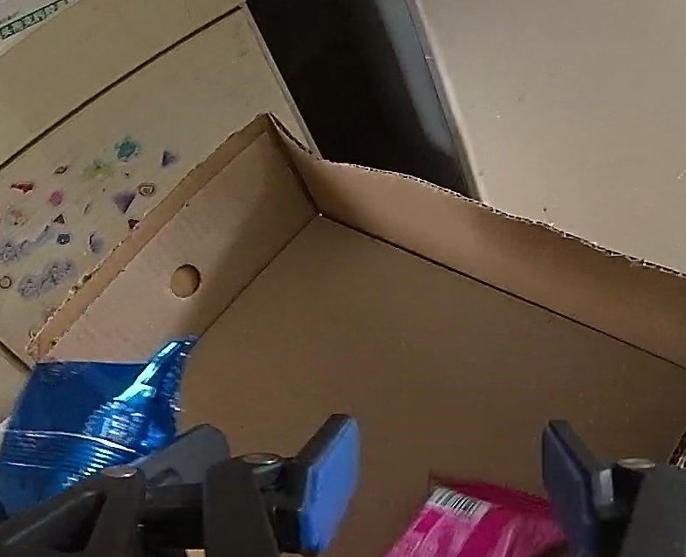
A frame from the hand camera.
Q: Camera distance of point [204, 37]?
A: 37.2 cm.
Q: Which is nearer to us in this shot, point [608, 516] or point [608, 79]?
A: Point [608, 516].
Q: Tell me the distance between point [659, 550] and point [108, 452].
A: 15.6 cm.
Q: Say which is nearer to the lens: point [484, 269] or point [659, 550].
A: Point [659, 550].
Q: Say the depth of point [108, 452].
A: 17.8 cm.
Q: From the camera, how far is point [596, 524]?
A: 8.9 cm.
Q: How far apart, point to point, are point [204, 37] and point [608, 79]?
A: 25.8 cm.
Q: how far is it point [484, 269] to point [608, 516]
A: 23.8 cm.
